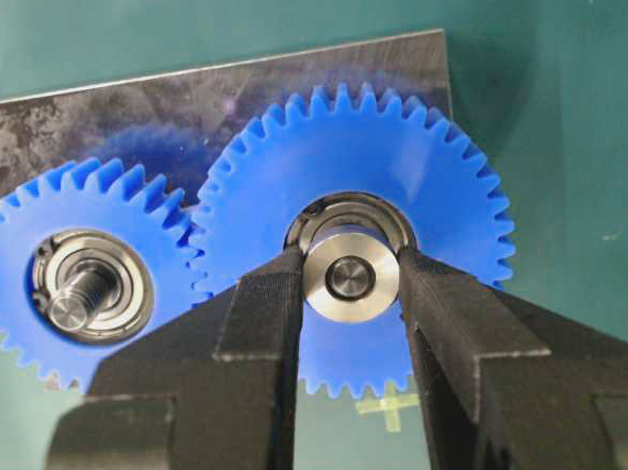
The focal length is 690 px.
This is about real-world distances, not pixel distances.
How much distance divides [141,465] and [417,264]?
95 millimetres

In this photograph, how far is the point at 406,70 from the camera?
20.4cm

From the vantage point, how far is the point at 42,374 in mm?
193

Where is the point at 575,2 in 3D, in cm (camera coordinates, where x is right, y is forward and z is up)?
(8.2, 21.8, 7.3)

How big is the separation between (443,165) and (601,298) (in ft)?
0.374

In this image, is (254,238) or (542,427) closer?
(542,427)

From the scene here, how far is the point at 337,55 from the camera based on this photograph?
0.666 ft

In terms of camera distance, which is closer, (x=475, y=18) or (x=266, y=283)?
(x=266, y=283)

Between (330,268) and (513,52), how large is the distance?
10.5 centimetres

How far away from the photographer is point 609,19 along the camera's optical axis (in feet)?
0.720

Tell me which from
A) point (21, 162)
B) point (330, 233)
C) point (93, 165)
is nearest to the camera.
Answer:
point (330, 233)

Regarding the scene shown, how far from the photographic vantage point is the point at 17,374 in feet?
0.883

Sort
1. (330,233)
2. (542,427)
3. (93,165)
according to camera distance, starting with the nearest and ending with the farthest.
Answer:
(542,427)
(330,233)
(93,165)

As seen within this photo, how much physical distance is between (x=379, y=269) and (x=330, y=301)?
1.4 centimetres

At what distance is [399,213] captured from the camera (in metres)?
0.175

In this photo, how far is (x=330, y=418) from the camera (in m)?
0.269

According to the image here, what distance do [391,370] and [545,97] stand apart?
106 mm

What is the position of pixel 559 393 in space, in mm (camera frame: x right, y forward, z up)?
(30, 85, -20)

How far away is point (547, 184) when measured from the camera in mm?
237

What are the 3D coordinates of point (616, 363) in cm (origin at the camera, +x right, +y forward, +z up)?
(4.0, 9.1, -1.7)

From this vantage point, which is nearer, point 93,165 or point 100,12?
point 93,165

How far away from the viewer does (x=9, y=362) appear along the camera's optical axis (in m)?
0.268

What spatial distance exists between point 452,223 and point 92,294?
0.094 meters
